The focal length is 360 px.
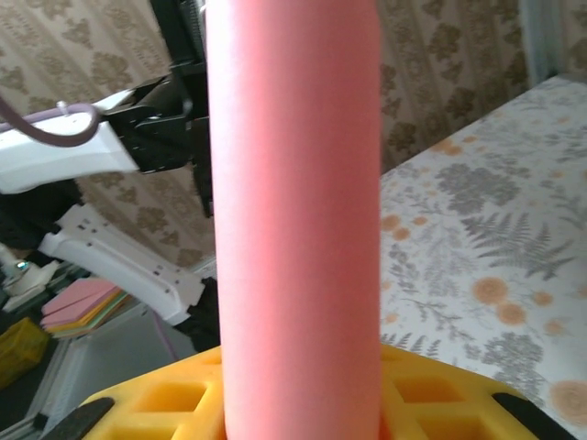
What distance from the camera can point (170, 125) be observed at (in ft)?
0.865

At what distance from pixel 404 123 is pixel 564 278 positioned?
460 millimetres

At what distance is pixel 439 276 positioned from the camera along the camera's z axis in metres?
0.507

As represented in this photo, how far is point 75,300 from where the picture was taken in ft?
2.875

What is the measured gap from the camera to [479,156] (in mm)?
645

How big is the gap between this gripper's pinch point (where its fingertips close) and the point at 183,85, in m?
0.221

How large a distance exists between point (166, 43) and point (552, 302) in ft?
1.542

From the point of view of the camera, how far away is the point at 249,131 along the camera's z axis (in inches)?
1.88

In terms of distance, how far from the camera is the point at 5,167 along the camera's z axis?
13.27 inches

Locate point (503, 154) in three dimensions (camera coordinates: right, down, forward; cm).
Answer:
(36.0, -11.4, 61.8)

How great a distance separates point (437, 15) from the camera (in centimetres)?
67.4

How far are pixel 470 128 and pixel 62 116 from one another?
2.281ft

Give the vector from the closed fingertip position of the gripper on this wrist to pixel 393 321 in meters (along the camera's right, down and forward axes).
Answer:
(0.133, 0.104, 0.399)

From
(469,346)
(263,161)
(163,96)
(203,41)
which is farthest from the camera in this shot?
(469,346)

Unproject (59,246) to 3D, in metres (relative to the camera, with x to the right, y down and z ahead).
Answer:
(-0.269, 0.030, 0.402)

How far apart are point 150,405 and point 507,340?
1.449 feet

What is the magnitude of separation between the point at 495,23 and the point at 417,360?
0.839 m

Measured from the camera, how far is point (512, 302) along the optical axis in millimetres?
430

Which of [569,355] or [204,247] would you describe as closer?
[569,355]

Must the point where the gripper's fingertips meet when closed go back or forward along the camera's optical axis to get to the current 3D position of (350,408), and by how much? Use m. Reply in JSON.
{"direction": "back", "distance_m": 0.042}

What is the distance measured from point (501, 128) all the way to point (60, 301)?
3.541ft

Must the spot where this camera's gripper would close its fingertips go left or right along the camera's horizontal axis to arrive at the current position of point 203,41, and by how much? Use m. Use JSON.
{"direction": "left", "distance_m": 0.062}

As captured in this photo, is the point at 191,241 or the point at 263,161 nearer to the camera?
the point at 263,161

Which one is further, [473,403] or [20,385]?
[20,385]

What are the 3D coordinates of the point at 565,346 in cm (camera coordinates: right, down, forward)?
(28.2, 13.2, 37.1)

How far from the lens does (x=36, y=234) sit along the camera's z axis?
390 millimetres

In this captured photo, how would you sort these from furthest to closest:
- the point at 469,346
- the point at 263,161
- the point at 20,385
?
the point at 20,385, the point at 469,346, the point at 263,161
